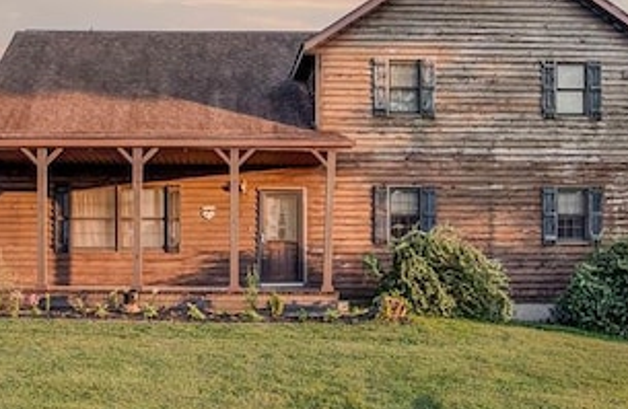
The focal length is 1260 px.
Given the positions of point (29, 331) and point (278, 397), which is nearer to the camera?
point (278, 397)

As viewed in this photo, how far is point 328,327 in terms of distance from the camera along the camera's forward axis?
1991 centimetres

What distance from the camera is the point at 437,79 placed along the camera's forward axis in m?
24.0

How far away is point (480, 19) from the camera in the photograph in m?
24.1

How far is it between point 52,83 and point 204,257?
4.74 metres

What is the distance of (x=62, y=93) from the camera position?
81.1ft

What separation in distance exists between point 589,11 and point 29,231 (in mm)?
11698

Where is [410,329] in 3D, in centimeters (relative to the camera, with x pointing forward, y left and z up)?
(1963, -150, -194)

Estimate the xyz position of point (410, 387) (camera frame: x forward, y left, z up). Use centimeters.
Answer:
(1450, -110, -209)

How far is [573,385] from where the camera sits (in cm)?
1505

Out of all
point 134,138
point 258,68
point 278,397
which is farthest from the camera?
point 258,68

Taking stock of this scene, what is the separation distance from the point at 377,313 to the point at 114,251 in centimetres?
620

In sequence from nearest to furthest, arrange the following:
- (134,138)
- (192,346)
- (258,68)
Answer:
(192,346) < (134,138) < (258,68)

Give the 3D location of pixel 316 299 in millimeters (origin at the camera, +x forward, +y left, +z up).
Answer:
(21874, -34, -1633)

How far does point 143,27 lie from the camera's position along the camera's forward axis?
28.3m

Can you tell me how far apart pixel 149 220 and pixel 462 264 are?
20.9 ft

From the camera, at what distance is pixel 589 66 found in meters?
24.3

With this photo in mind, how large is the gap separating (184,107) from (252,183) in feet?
6.52

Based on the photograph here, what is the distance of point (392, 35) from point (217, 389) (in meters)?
11.3

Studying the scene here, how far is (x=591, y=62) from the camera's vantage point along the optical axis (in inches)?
957

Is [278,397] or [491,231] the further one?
[491,231]

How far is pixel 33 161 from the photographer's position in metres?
23.3

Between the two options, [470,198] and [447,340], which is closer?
[447,340]
